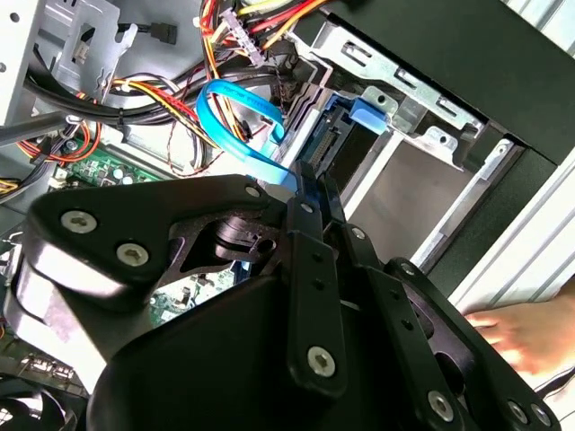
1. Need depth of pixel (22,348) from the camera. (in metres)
0.352 m.
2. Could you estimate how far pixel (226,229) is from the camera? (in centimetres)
10.8 cm.
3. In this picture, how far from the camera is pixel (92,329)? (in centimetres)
6.4 cm.
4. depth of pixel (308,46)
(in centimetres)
13.7 cm.
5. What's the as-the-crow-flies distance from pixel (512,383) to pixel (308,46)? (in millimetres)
128 mm.
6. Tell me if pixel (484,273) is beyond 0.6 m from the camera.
Nope.
